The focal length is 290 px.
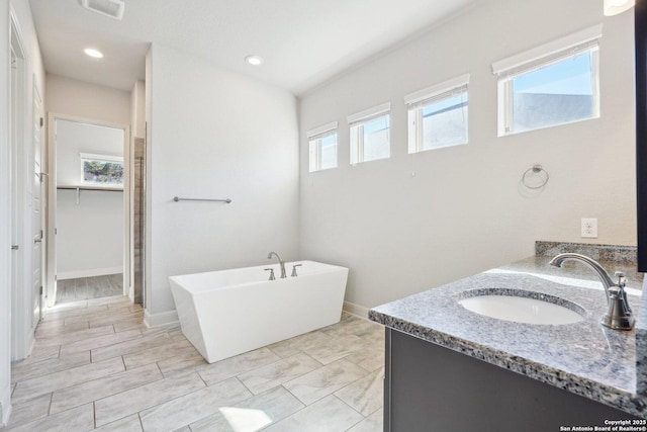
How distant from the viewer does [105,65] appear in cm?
329

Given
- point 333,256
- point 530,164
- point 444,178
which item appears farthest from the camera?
point 333,256

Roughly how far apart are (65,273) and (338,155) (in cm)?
529

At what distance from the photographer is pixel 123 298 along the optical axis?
3863mm

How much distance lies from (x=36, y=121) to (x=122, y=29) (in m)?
1.21

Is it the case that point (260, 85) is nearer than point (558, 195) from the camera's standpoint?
No

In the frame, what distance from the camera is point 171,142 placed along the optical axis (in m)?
2.98

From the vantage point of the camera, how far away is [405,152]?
109 inches

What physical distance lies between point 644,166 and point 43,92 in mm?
4891

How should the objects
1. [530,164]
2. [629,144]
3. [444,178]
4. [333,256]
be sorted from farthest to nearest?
[333,256]
[444,178]
[530,164]
[629,144]

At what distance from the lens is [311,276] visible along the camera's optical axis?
9.02 feet

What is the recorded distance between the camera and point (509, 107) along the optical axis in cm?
217

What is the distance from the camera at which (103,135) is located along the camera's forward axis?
555 cm

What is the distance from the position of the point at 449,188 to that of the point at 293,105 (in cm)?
248

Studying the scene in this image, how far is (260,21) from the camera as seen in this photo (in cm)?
252

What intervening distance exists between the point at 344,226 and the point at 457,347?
2.72 metres

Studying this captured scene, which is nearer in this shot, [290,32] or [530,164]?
[530,164]

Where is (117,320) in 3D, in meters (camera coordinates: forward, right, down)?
(3.08, -2.16, 1.09)

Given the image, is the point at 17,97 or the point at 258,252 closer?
the point at 17,97

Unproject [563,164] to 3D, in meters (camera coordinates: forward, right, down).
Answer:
(1.88, 1.54, -0.33)

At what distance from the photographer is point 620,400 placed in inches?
17.7

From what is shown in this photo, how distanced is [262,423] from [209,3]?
9.64 ft

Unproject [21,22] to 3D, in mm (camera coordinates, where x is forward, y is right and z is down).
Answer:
(2053, -2111, -1351)
